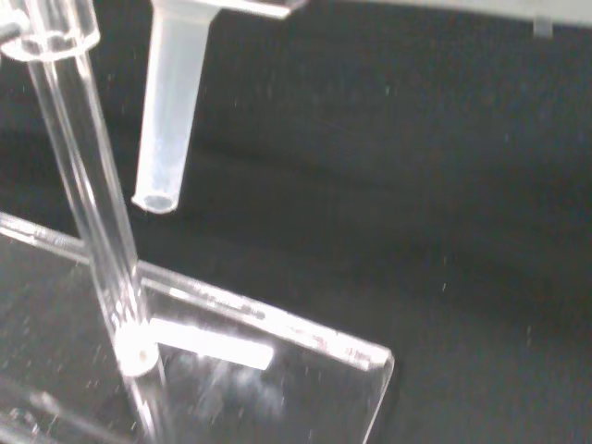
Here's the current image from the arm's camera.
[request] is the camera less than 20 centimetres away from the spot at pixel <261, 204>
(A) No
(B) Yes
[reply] A
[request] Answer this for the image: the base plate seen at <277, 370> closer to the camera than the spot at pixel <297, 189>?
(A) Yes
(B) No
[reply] A
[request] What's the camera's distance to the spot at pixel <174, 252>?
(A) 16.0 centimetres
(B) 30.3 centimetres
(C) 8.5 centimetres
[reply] B
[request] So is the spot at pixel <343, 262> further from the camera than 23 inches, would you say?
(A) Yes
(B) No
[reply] B
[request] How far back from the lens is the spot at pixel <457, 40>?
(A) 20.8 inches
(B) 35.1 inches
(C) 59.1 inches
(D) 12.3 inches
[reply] A
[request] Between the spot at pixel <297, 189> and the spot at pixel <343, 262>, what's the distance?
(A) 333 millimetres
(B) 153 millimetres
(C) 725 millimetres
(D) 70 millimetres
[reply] D
